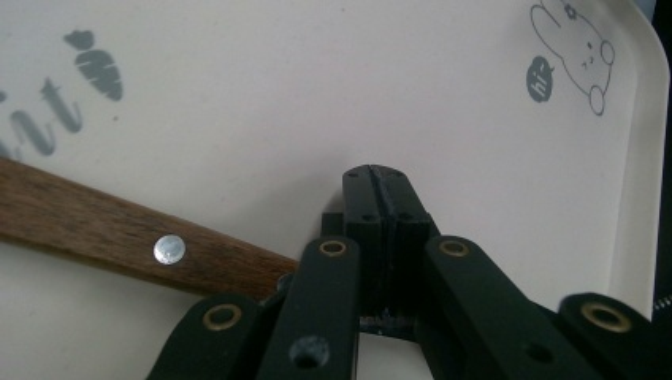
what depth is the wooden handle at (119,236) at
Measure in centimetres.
Approx. 8 centimetres

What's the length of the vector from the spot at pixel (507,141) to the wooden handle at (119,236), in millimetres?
Approx. 153 millimetres

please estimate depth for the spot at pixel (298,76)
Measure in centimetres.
Approx. 12 centimetres

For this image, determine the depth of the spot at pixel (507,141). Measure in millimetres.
Approx. 155 millimetres

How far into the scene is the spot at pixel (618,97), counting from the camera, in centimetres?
Approx. 21 centimetres

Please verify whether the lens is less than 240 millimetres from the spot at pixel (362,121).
Yes

